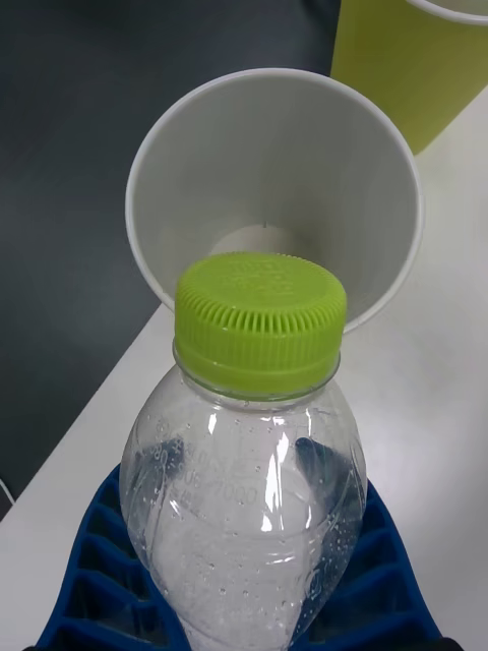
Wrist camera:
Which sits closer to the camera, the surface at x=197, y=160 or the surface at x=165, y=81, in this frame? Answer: The surface at x=197, y=160
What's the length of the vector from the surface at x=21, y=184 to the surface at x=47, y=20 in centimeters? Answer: 44.9 cm
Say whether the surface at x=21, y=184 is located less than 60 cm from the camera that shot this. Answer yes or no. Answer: No
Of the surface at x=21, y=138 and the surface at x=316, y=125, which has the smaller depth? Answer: The surface at x=316, y=125
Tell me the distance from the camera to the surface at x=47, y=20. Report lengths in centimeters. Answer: 110.2 cm
